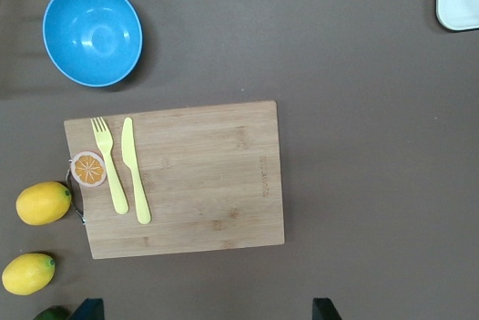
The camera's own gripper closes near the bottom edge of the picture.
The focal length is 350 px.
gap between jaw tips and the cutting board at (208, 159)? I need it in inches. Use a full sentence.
The cutting board at (208, 159) is located 16 in from the end effector's fingertips.
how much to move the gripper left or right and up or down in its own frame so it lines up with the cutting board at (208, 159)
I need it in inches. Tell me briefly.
Go 1 in left and 2 in up.
